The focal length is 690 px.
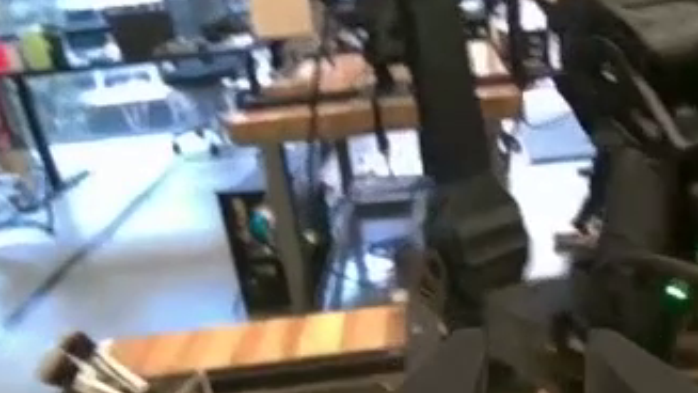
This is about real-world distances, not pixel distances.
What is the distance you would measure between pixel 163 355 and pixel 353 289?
1.677 meters

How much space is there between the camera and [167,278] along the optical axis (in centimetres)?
308.0

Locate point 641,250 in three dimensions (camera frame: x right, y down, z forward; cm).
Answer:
(14.2, 2.6, 31.6)

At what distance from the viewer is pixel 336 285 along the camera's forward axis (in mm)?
2420

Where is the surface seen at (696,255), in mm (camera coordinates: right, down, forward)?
(168, 28, 310)

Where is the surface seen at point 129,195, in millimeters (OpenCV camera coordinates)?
(-1246, 4, 4326)

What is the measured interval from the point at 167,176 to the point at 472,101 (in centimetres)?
421.8

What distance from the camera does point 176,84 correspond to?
411.7 centimetres

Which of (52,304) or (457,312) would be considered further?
(52,304)

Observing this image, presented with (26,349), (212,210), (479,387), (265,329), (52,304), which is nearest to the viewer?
(479,387)

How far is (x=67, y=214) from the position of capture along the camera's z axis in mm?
4142

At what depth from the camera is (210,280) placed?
2982mm

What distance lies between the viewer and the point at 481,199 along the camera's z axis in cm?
52.7

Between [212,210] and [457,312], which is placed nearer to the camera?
[457,312]

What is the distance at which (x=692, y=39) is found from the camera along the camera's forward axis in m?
0.310

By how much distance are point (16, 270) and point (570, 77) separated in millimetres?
3556

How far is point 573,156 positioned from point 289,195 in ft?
6.399

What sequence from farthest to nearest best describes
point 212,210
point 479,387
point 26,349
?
1. point 212,210
2. point 26,349
3. point 479,387

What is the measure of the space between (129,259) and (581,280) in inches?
127.42

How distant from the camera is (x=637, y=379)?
8.0cm

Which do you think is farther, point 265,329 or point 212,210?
point 212,210

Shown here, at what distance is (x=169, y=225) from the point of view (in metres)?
3.739

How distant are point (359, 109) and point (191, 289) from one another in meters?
1.508
